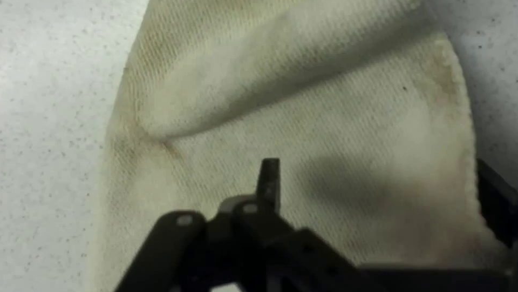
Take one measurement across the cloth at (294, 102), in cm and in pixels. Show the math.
Real span ≈ 16.7 cm
Edge pixels: (108, 126), (464, 81)
Apparent span = √((464 − 108)² + (126 − 81)²) = 359 px
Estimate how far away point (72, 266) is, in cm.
24.1
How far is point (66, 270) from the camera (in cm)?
24.3
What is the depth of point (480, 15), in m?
0.161
